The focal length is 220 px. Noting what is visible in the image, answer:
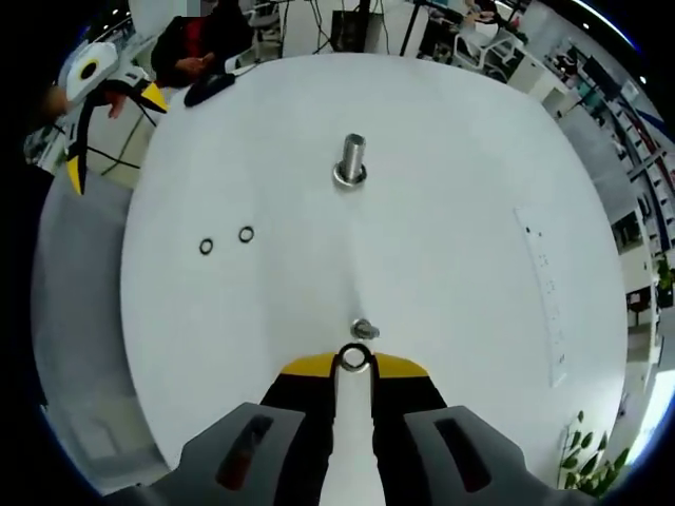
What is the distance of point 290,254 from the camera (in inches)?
8.43

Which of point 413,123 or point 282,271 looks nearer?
point 282,271

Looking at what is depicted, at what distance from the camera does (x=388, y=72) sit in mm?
330

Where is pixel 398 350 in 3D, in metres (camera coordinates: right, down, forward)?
(0.050, 0.088, 0.196)

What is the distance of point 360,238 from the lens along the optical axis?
22.4 centimetres

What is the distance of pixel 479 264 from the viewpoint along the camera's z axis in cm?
22.8

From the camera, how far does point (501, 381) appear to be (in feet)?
0.625

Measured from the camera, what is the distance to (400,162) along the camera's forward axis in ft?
0.844

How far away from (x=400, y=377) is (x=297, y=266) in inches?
5.98

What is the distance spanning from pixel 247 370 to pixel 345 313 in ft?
0.365

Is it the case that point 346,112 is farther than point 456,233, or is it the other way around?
point 346,112

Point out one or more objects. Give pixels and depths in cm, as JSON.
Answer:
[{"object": "small bolt", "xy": [364, 330], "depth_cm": 19.2}, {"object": "small washer", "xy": [355, 359], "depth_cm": 12.4}]

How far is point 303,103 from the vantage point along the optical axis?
0.914ft

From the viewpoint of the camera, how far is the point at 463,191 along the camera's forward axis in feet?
0.836

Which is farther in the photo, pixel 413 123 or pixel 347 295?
pixel 413 123

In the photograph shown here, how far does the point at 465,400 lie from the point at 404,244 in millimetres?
190

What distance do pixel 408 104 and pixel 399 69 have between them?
0.507 feet

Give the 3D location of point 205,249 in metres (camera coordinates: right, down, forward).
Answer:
(-0.151, -0.010, 0.208)
